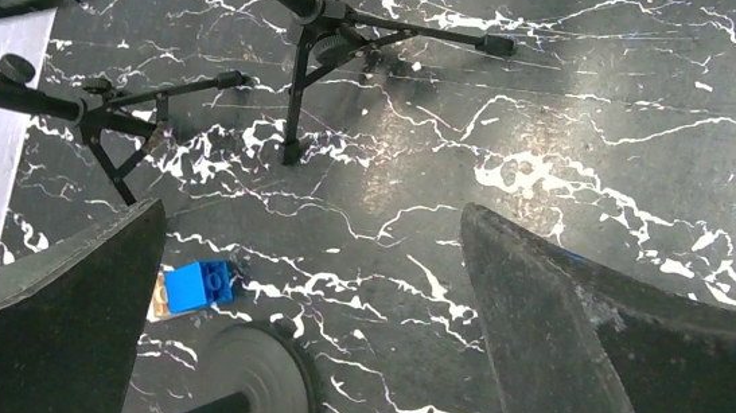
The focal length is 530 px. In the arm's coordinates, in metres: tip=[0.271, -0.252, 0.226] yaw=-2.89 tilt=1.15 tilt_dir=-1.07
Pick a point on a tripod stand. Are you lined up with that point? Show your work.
Tripod stand: at (0, 89)
Going straight down, the gripper lands at: (479, 240)
Gap right in the picture ≈ -0.260 m
Gap up in the picture ≈ 0.094 m
Picture right, in the arm's axes = (cos(yaw), sin(yaw)) = (cos(-2.89), sin(-2.89)) = (-0.969, -0.249)
Picture up, in the arm's axes = (-sin(yaw), cos(yaw)) = (0.249, -0.969)
Move = gap right × picture right + gap up × picture up = -0.260 × (-0.969, -0.249) + 0.094 × (0.249, -0.969) = (0.275, -0.026) m
Target = tip + move = (0.271, -0.252) + (0.275, -0.026) = (0.546, -0.278) m
Length of the move = √(0.275² + (-0.026)²) = 0.276 m
Lined up (within 0.02 m)? 0.276 ≥ 0.02, so no
